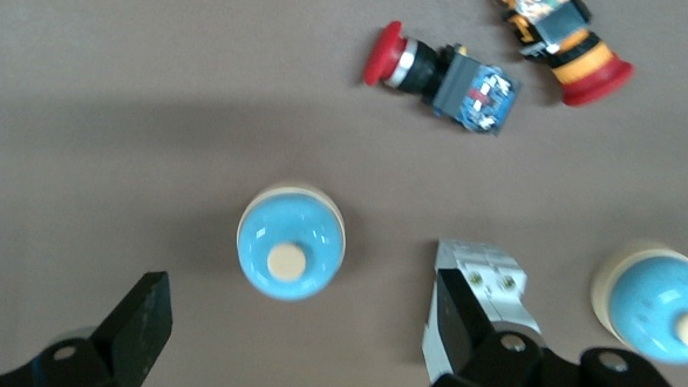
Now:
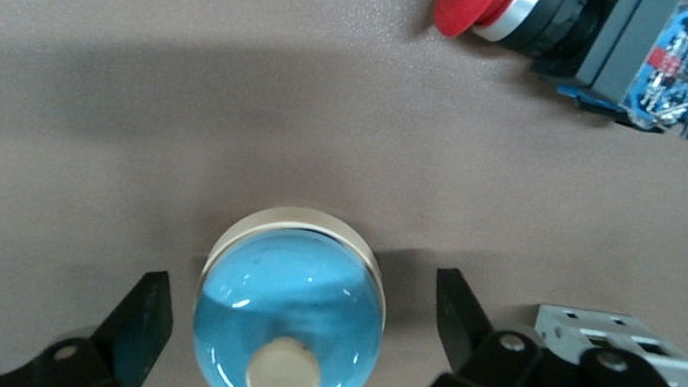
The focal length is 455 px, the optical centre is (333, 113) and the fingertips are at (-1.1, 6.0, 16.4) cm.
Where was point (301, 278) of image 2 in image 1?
[296, 216]
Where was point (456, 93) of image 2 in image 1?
[382, 116]
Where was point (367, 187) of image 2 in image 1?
[333, 170]
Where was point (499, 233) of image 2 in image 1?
[411, 196]
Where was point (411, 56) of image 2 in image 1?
[355, 96]
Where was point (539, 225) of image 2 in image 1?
[435, 190]
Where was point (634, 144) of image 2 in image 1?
[485, 141]
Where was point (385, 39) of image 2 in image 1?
[340, 87]
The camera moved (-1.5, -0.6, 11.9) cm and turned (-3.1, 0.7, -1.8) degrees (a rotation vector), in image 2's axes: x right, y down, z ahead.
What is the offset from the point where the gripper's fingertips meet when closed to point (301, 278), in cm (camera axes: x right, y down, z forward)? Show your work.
In image 1: (296, 216)
Lens distortion: small
With the camera's turn undone = (296, 216) rotated by (3.1, -0.7, 1.8) degrees = (288, 189)
Parallax in y = 189 − 278 = -89 px
Pixels from centre = 189 − 113 = 76 px
Depth = (focal length × move down − pixels from centre × move ahead) / parallax = (455 × (-0.6) − 76 × 11.9) / (-89) = (-273 − 904.4) / (-89) = -1177.4 / (-89) = 13.2 cm
Right of the camera = (x − centre x) × depth / focal length = (301 − 333) × 13.2 / 455 = -0.9 cm
Down from the camera = (y − centre y) × depth / focal length = (278 − 113) × 13.2 / 455 = 4.8 cm
Offset = (right, down, depth) − fingertips = (-0.9, 4.8, 13.2) − (-1.1, 6.0, 16.4) = (0.2, -1.2, -3.2) cm
Between the fingers? maybe
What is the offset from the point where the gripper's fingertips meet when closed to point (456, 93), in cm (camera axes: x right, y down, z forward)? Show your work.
In image 1: (382, 116)
Lens distortion: small
With the camera's turn undone = (382, 116) rotated by (3.1, -0.7, 1.8) degrees = (377, 93)
Parallax in x = 377 − 456 = -79 px
Pixels from centre = 377 − 333 = 44 px
Depth = (focal length × move right − pixels from centre × move ahead) / parallax = (455 × (-1.5) − 44 × 11.9) / (-79) = (-682.5 − 523.6) / (-79) = -1206.1 / (-79) = 15.3 cm
Right of the camera = (x − centre x) × depth / focal length = (456 − 333) × 15.3 / 455 = 4.1 cm
Down from the camera = (y − centre y) × depth / focal length = (93 − 113) × 15.3 / 455 = -0.7 cm
Offset = (right, down, depth) − fingertips = (4.1, -0.7, 15.3) − (-1.1, 6.0, 16.4) = (5.2, -6.7, -1.1) cm
Between the fingers? no
